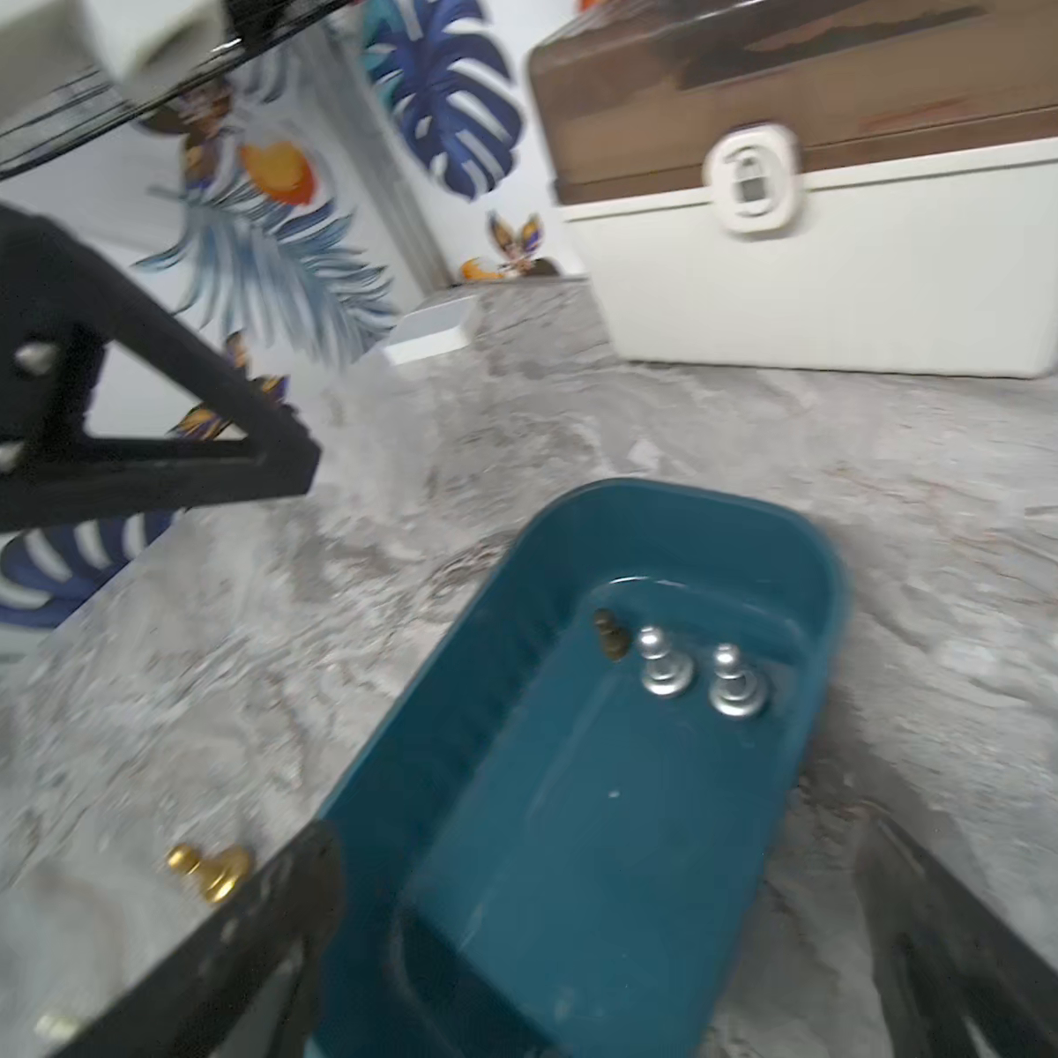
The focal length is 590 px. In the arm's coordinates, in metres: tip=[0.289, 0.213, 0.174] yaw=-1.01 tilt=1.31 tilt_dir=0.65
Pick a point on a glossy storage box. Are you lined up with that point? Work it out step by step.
Glossy storage box: pixel (555, 813)
Going straight down, the gripper lands at: (753, 1044)
Gap right in the picture ≈ -0.076 m
Gap up in the picture ≈ 0.080 m
Picture right, in the arm's axes = (cos(yaw), sin(yaw)) = (cos(-1.01), sin(-1.01)) = (0.532, -0.847)
Picture up, in the arm's axes = (-sin(yaw), cos(yaw)) = (0.847, 0.532)
Move = gap right × picture right + gap up × picture up = -0.076 × (0.532, -0.847) + 0.080 × (0.847, 0.532) = (0.027, 0.107) m
Target = tip + move = (0.289, 0.213) + (0.027, 0.107) = (0.316, 0.320) m
Distance to move = √(0.027² + 0.107²) = 0.110 m
Lined up (within 0.02 m)? 0.110 ≥ 0.02, so no
